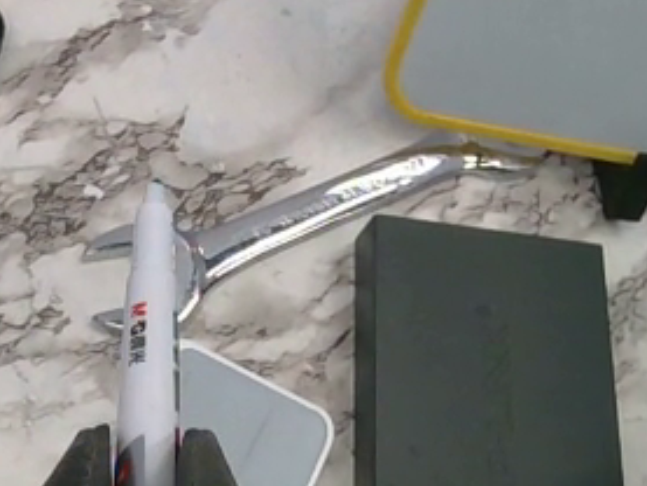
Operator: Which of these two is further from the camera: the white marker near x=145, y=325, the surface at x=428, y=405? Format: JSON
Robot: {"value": "surface at x=428, y=405"}
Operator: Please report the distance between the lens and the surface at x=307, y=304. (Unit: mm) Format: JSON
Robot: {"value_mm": 379}
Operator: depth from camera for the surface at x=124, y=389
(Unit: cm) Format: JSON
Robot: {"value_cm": 14.8}
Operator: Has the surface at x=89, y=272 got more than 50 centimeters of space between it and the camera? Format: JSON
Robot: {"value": false}
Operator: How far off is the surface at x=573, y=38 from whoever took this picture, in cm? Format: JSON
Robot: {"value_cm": 38.8}
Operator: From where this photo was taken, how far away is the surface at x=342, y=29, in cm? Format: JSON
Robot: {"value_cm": 44.2}
